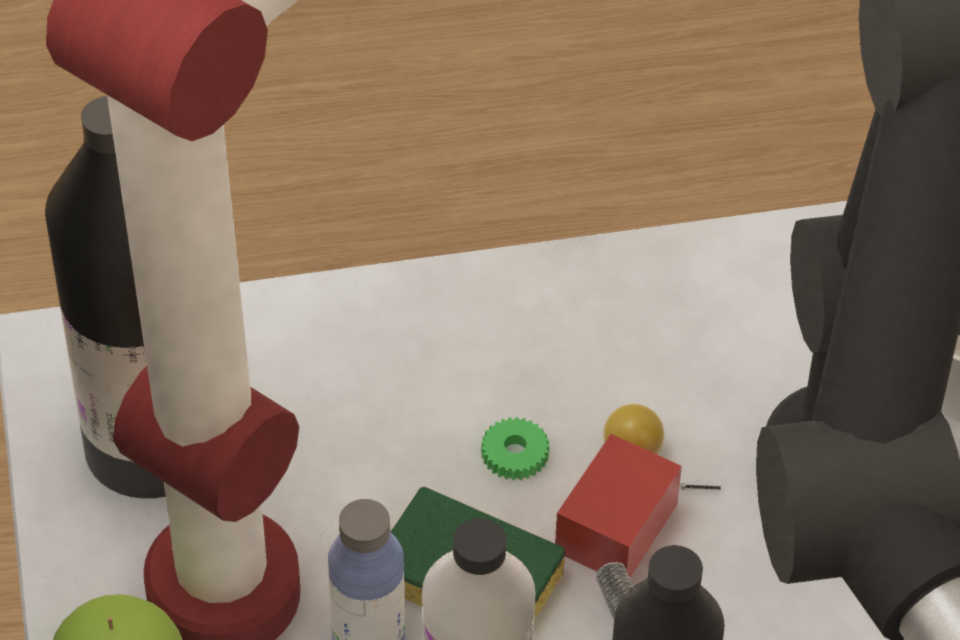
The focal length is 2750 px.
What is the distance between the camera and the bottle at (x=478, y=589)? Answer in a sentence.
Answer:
The bottle at (x=478, y=589) sits about 1.55m away.
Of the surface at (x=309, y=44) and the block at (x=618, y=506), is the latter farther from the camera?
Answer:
No.
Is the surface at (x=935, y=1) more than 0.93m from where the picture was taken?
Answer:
Yes.
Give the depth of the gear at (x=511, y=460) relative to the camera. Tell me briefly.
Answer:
Depth: 1.78m.
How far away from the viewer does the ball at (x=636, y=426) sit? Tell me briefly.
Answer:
Estimated at 1.76m.
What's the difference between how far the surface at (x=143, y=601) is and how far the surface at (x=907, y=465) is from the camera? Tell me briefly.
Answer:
Close to 0.29m.
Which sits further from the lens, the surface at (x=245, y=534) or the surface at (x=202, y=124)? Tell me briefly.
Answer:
The surface at (x=245, y=534).
